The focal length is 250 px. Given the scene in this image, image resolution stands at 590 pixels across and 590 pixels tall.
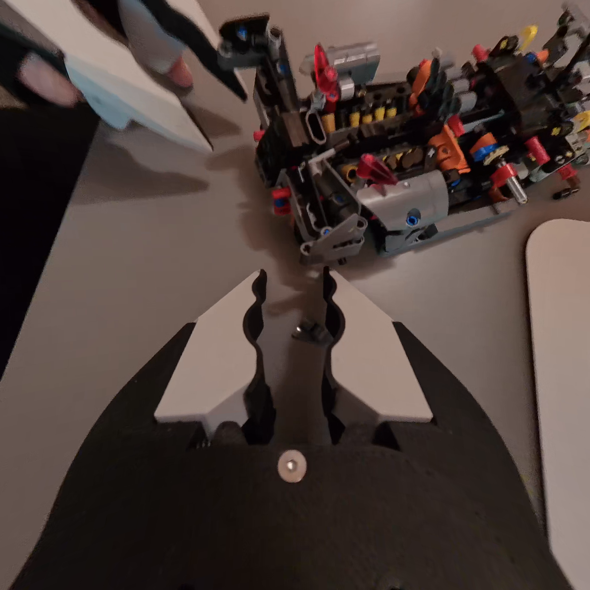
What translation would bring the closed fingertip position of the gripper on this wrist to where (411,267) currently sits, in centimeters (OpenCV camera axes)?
(7.6, -0.3, 1.0)

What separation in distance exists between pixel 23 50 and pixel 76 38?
0.037 meters

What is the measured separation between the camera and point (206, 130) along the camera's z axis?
0.177 m

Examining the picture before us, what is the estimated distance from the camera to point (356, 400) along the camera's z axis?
0.218ft

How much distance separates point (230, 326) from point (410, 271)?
0.124 meters

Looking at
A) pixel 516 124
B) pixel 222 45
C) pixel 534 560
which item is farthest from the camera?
pixel 516 124

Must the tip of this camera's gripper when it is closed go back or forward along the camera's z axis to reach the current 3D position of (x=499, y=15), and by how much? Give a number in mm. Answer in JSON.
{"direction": "forward", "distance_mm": 57}

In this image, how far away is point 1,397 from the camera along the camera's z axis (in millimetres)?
136

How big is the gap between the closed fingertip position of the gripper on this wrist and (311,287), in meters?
0.015

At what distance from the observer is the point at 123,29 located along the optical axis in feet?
0.474

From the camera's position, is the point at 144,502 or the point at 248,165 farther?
the point at 248,165

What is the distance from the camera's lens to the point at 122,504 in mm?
44

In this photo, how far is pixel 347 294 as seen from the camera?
0.109 metres

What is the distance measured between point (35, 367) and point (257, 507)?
0.170 meters

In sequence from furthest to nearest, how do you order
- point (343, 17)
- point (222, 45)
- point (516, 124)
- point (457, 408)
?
1. point (343, 17)
2. point (516, 124)
3. point (222, 45)
4. point (457, 408)

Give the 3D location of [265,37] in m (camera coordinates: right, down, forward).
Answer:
(-0.014, -0.123, 0.118)

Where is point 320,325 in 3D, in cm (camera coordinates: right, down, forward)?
(1.5, 1.8, 14.8)

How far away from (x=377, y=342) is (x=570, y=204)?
20.7 cm

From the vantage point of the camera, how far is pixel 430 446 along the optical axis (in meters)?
0.056

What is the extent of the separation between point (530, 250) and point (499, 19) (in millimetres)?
207

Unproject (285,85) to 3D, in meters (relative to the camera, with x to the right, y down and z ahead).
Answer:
(-0.005, -0.102, 0.121)

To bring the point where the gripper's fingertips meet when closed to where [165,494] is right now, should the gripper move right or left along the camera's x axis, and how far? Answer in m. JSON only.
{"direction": "left", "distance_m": 0.024}

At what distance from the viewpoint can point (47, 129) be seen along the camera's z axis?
0.579ft

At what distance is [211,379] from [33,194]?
0.209 metres

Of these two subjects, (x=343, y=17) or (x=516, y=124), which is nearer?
(x=516, y=124)

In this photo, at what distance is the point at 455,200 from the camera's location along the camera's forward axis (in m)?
0.162

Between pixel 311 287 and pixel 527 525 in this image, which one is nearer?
pixel 527 525
